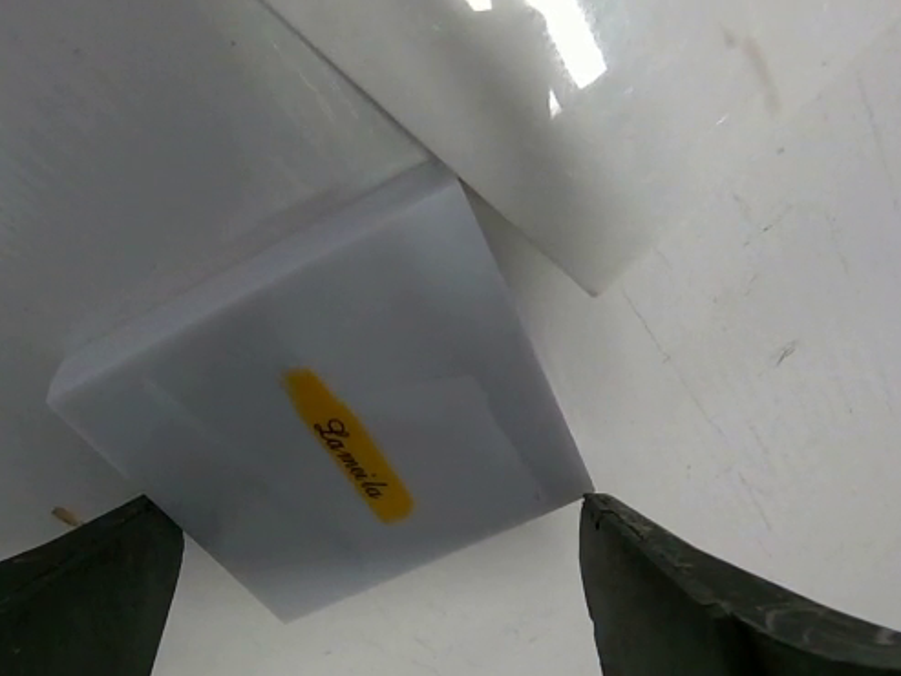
Prompt: Tell me the distance from the viewpoint to the yellow label.
Response: As far as I can tell, the yellow label is 4.9 in from the camera.

Prompt: How far should the hand move laterally to line up with the yellow label?
Response: To be in line with the yellow label, the fingertips should slide 0.3 in left.

